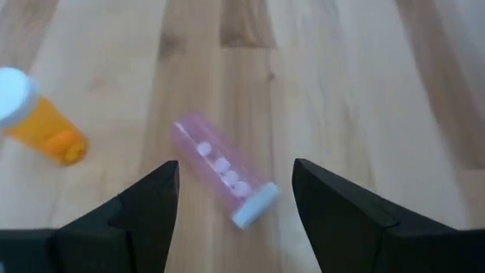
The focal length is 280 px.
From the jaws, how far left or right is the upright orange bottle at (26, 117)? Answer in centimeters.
Left by 8.8 cm.
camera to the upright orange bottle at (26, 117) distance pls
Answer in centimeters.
About 11.7 cm.
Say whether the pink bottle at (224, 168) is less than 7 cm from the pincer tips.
Yes.
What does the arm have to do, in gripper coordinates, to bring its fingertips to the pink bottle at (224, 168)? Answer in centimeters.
Left by 0.3 cm, then down by 2.3 cm, then forward by 4.5 cm.
